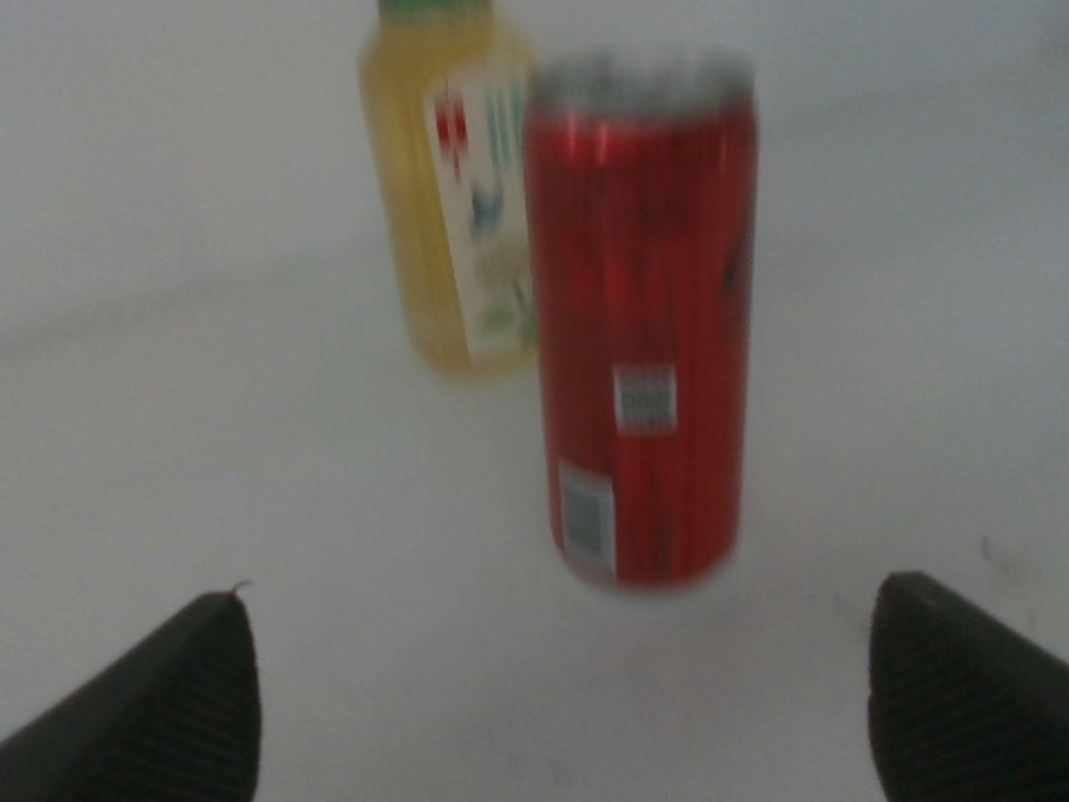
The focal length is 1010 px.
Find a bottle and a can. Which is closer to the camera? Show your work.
Bottle: at (448, 63), depth ≈ 35.3 cm
Can: at (667, 268), depth ≈ 22.4 cm
Depths: 22.4 < 35.3
Answer: can
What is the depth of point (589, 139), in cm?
21.1
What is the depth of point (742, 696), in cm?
26.5
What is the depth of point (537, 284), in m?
0.247
